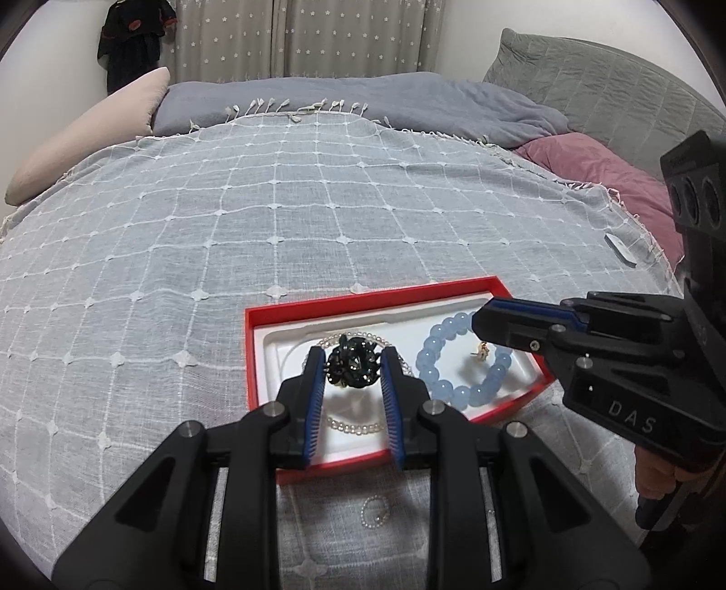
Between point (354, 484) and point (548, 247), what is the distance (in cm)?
39.1

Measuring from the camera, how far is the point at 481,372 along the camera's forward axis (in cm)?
15.3

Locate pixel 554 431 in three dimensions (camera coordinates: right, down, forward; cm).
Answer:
(16.1, 11.5, 15.4)

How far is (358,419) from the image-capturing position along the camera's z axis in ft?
0.43

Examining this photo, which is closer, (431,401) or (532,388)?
(431,401)

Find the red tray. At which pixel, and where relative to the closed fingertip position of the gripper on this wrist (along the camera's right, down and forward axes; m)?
(318, 309), offset (-0.019, -0.021, 0.032)

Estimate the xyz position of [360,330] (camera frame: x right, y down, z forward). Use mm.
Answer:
(6, 27, 170)

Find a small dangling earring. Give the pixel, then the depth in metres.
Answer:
(482,352), 0.163 metres

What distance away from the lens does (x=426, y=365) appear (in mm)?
154

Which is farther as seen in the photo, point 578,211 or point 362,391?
point 578,211

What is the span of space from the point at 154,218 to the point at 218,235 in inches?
4.64

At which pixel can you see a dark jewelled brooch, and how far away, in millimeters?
[353,366], 114 millimeters

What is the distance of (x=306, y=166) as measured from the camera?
416 mm

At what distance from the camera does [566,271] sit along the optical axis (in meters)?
0.30

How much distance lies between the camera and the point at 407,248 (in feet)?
0.95

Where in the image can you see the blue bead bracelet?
(458, 363)

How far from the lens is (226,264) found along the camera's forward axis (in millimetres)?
248

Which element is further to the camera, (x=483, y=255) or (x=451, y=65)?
(x=451, y=65)

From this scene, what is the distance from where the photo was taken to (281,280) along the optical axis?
0.786 feet

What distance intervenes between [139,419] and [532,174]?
0.74 m

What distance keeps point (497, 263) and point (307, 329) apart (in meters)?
0.24
